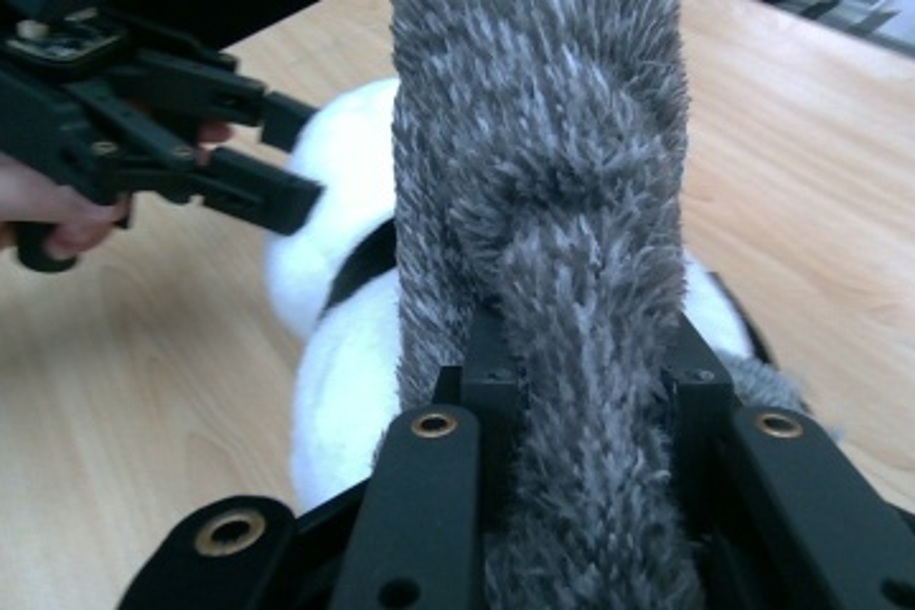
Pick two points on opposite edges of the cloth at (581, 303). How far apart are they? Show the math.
Actual size ≈ 4.7 cm
Opposite edges: (400, 308), (680, 301)
Size in pixels = √((680 - 400)² + (308 - 301)²) = 280 px
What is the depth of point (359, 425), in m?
0.135
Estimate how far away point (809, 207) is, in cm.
30.0
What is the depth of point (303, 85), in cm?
42.0
